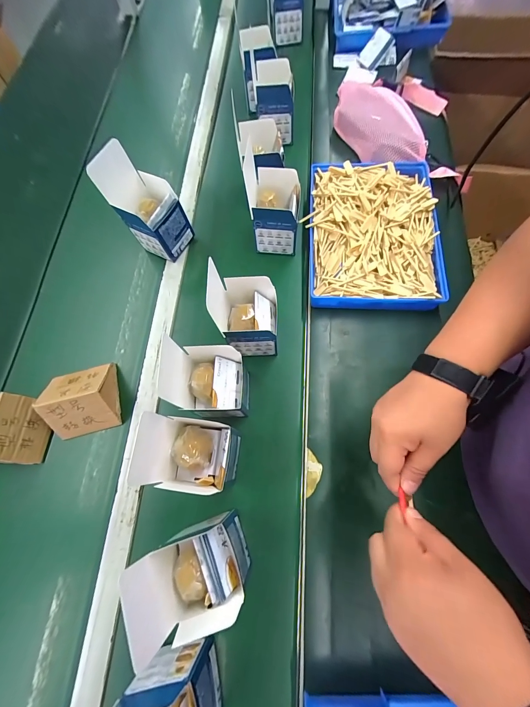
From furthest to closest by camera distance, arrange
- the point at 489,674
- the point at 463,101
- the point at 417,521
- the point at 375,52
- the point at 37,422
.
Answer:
the point at 463,101
the point at 375,52
the point at 37,422
the point at 417,521
the point at 489,674

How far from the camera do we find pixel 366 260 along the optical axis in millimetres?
538

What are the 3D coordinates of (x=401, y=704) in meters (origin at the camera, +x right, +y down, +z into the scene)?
(0.154, 0.396, 0.330)

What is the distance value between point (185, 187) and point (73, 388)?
1.626 ft

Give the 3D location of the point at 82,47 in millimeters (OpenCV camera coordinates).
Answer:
(-574, -961, 922)

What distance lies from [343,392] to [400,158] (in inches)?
19.72

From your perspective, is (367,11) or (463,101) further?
(463,101)

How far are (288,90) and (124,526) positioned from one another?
2.830 feet

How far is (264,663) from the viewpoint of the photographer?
0.418m

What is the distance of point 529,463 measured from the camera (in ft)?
0.821

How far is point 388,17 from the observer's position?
2.479 ft

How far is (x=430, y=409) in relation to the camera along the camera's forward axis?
0.303m

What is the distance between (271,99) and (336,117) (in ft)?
0.512

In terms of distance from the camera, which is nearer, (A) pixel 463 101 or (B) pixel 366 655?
(B) pixel 366 655

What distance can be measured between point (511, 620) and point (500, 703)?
0.150 feet

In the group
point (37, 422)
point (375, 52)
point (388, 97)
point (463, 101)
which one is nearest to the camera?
point (37, 422)

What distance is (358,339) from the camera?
0.520 m

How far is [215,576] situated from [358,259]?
534mm

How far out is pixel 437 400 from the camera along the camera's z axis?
30.2 cm

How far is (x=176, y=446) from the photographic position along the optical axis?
0.400 metres

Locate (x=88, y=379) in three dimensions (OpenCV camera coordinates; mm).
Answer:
(-293, 44, 486)

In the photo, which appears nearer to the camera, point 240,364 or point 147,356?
point 240,364

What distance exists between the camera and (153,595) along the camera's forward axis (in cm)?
31.7
